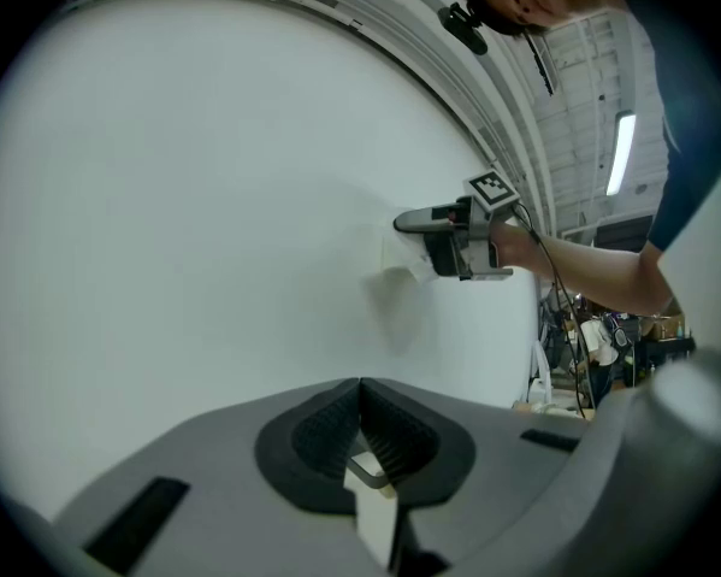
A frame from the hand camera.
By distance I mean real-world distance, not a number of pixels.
range the spot at pixel (356, 339) to the spot at pixel (217, 361): 18 cm
viewer distance to the spot at pixel (217, 361): 15 cm
deeper of the spot at pixel (212, 287) and the spot at pixel (361, 192): The spot at pixel (361, 192)
depth at the spot at pixel (253, 215): 19 cm
